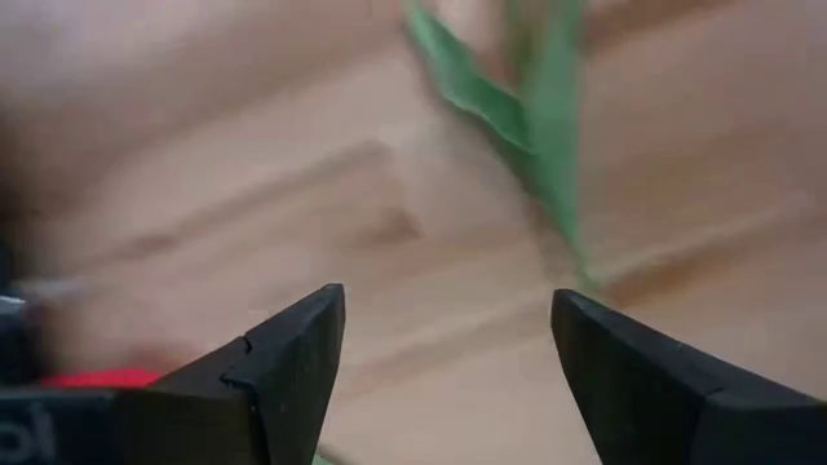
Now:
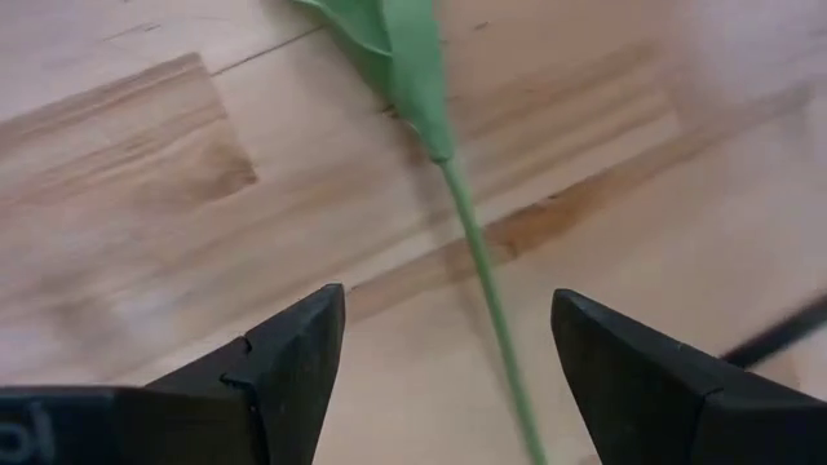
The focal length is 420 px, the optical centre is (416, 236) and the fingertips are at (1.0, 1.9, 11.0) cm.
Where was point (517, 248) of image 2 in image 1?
[624, 300]
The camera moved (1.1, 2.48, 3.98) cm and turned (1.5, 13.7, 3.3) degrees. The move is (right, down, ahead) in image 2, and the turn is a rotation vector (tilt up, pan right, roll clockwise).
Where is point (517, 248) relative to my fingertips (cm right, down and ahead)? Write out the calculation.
In image 1: (624, 300)
Lens distortion: small
Corrected for the turn = (624, 300) rotated by (-1.5, -13.7, -3.3) degrees = (514, 297)
Parallax in y = 297 - 248 = 49 px
Pixels from centre = 297 - 236 = 61 px
Depth = (focal length * move down - pixels from centre * move ahead) / parallax = (420 * 2.48 - 61 * 3.98) / 49 = (1041.6 - 242.78) / 49 = 798.82 / 49 = 16.3 cm
Right of the camera = (x - centre x) * depth / focal length = (517 - 416) * 16.3 / 420 = 3.9 cm
Down from the camera = (y - centre y) * depth / focal length = (248 - 236) * 16.3 / 420 = 0.5 cm
Offset = (right, down, depth) - fingertips = (3.9, 0.5, 16.3) - (1.0, 1.9, 11.0) = (2.9, -1.4, 5.3) cm
Would the fingertips close on that exact spot? no
